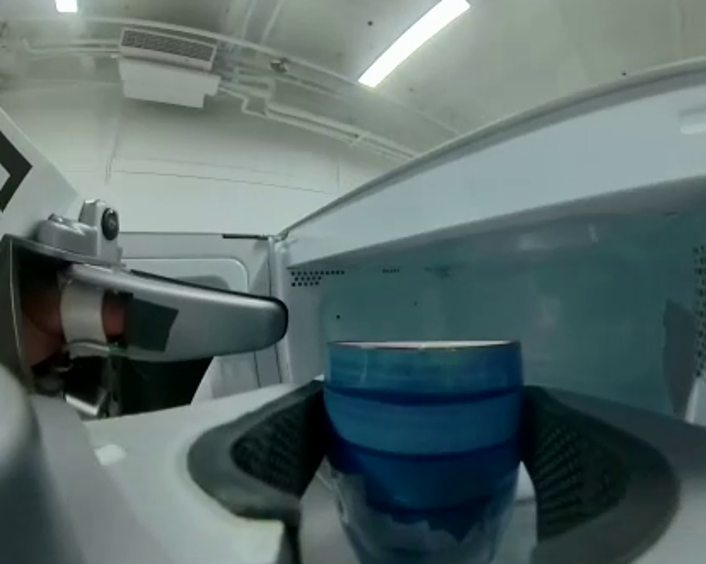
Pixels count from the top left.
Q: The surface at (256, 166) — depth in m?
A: The camera is 3.1m from the surface at (256, 166).
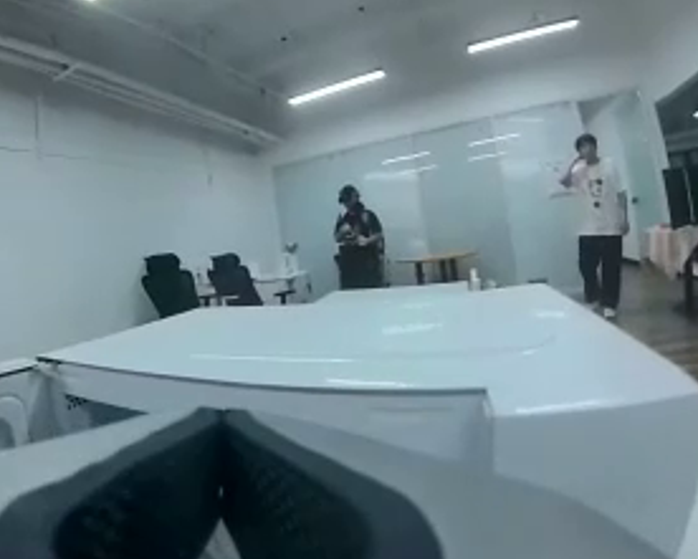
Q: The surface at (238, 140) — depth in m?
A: The camera is 5.6m from the surface at (238, 140).
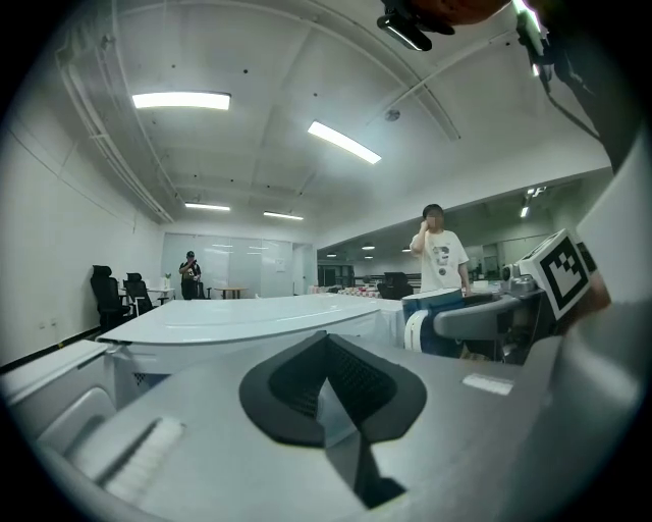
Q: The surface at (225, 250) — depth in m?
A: The camera is 4.9m from the surface at (225, 250).
